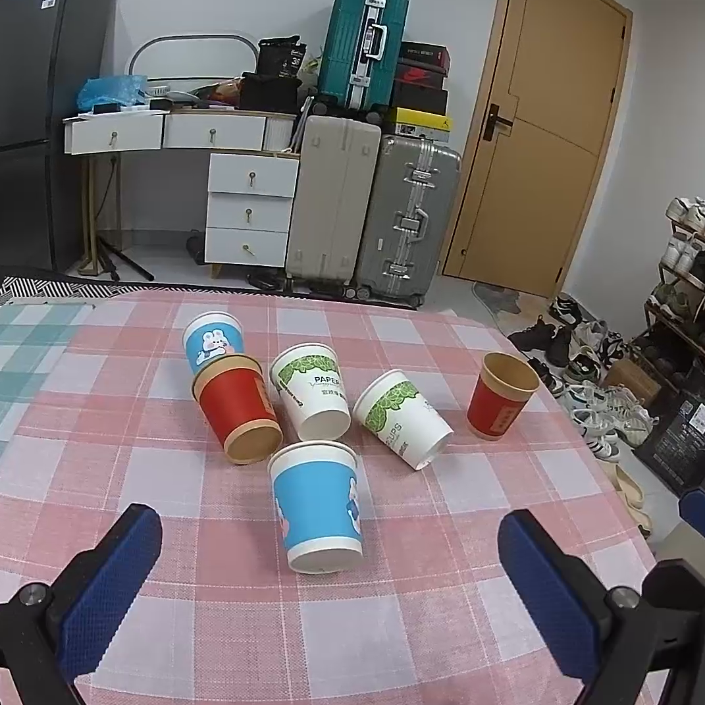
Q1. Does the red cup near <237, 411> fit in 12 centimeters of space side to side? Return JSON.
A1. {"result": true}

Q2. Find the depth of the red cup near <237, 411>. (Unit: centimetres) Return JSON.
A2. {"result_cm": 36.8}

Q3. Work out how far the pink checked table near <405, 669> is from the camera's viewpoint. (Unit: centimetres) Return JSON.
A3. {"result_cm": 24.8}

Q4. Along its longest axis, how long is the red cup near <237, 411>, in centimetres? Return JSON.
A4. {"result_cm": 10.8}

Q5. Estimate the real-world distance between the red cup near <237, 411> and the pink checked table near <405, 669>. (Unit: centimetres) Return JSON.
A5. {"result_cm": 26.6}

